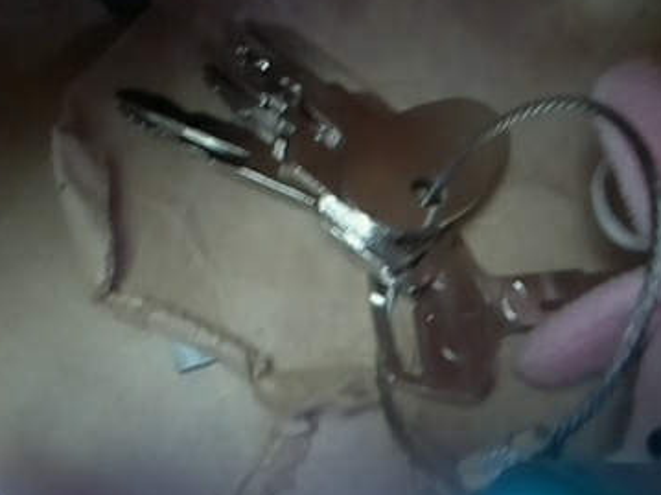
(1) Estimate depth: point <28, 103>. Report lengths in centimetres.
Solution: 11.7cm
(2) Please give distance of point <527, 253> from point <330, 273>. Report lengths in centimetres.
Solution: 3.3cm
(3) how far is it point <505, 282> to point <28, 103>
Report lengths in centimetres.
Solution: 9.7cm
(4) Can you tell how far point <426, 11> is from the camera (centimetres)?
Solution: 11.4cm
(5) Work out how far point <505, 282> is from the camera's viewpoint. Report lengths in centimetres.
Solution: 10.6cm
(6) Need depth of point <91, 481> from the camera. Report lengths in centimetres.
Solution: 9.4cm
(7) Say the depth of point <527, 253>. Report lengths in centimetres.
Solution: 10.8cm
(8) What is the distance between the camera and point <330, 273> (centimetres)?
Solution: 10.7cm
